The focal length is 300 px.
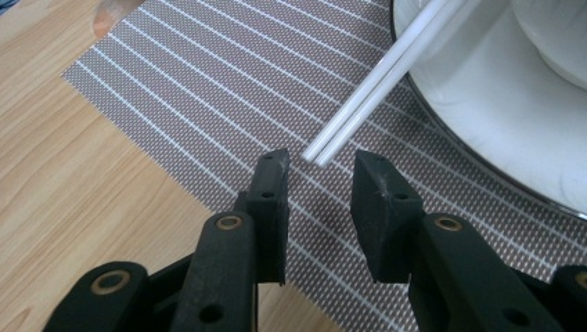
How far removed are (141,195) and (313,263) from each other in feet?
0.28

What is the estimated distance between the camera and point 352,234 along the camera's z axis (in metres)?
0.12

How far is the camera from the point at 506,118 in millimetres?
120

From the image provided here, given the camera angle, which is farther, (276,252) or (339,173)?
(339,173)

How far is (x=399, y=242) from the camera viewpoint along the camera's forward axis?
0.08 m

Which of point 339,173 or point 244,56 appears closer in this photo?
point 339,173

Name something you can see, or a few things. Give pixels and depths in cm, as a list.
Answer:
- plate (470,104): 12.3 cm

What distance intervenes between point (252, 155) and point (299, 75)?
4.9 centimetres

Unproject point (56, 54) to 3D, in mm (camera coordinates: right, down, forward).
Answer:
(-149, -70, 187)

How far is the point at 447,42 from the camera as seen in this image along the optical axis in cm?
12.8

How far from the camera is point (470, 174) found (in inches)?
4.80

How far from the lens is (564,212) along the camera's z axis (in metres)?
0.08

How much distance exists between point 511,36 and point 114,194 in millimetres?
194

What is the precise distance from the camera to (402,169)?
0.13 meters

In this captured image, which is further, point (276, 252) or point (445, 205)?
point (445, 205)

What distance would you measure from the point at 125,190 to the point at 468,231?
14.2 cm

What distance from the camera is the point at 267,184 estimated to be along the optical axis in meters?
0.08

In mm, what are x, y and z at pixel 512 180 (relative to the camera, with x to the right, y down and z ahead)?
(65, 4, 89)
